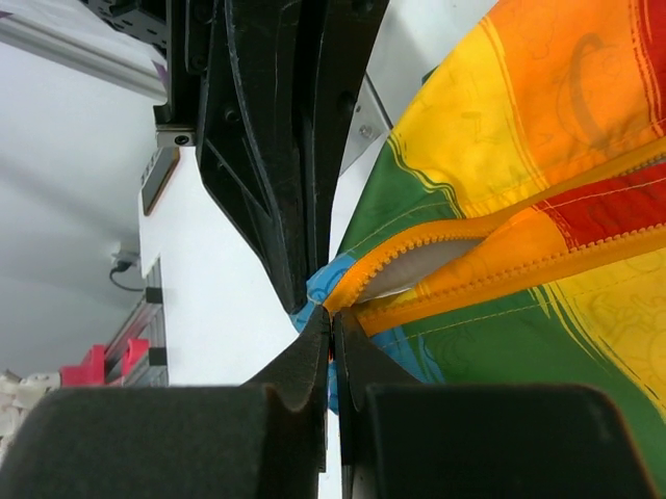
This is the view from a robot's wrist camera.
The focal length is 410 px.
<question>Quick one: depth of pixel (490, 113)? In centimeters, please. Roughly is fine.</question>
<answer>19 centimeters</answer>
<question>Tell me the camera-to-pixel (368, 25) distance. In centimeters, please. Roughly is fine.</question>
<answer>14 centimeters</answer>
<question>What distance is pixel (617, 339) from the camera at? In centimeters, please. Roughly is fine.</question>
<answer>15 centimeters</answer>
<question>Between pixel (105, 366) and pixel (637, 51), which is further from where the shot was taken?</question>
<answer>pixel (105, 366)</answer>
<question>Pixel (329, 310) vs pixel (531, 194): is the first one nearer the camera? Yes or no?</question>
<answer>yes</answer>
